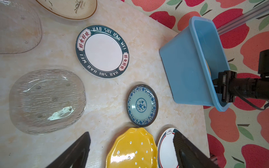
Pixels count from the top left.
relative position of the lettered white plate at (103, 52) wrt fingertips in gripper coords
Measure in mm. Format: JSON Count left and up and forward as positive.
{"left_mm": 100, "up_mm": 27, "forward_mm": 287}
